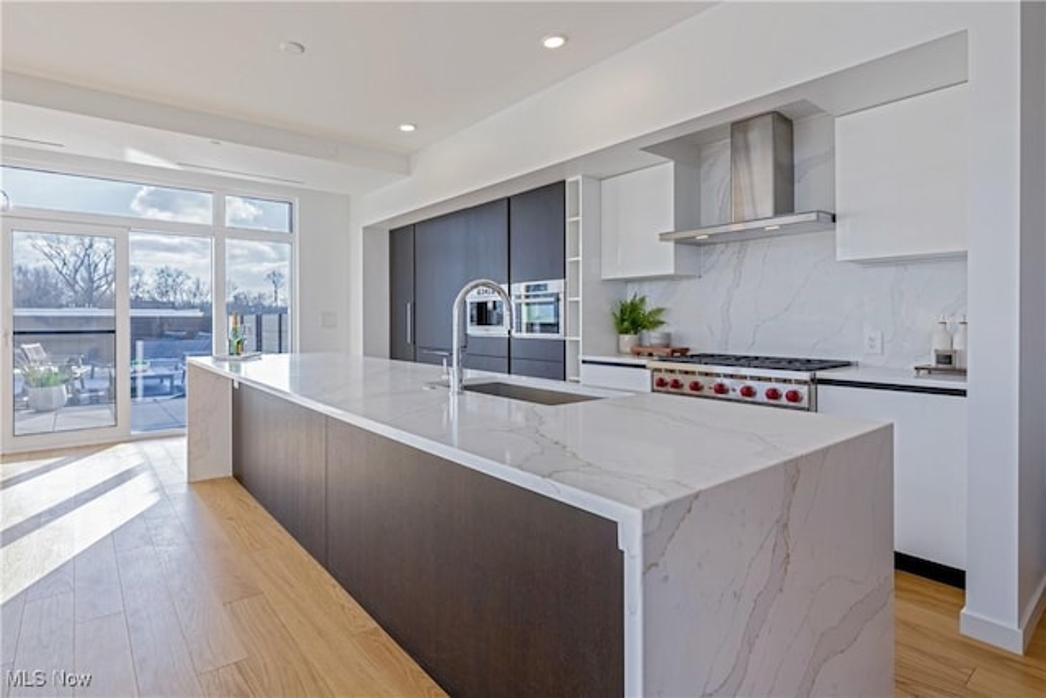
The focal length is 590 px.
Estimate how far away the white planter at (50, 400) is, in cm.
505.5
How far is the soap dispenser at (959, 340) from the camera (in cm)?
276.6
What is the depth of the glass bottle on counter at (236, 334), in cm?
421.1
